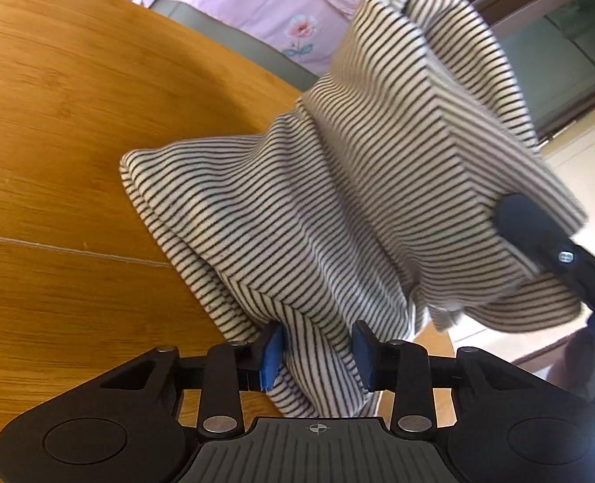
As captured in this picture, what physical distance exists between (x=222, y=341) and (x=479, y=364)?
111 mm

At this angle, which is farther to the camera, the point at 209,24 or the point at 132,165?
the point at 209,24

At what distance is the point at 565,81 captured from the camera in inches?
38.49

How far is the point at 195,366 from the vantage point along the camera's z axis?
92 millimetres

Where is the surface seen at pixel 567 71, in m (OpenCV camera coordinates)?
(1.191, -0.785, 0.960)

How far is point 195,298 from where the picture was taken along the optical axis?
148 mm

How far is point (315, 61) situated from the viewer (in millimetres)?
1238

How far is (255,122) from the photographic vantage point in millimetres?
270

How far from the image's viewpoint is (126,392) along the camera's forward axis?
6.5cm

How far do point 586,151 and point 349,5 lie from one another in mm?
1174

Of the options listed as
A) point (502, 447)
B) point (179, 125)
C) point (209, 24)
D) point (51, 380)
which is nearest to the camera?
point (502, 447)

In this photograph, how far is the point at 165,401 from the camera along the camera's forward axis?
2.81 inches

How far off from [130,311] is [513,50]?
5.598ft

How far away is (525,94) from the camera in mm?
1106

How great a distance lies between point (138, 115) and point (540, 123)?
1533mm

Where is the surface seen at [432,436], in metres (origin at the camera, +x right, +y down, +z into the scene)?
(0.028, 0.041, 0.056)

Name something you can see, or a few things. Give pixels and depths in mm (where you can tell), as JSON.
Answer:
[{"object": "black-and-white striped garment", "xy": [360, 186]}, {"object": "wooden table", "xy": [51, 133], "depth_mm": 124}]

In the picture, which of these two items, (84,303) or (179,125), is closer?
(84,303)
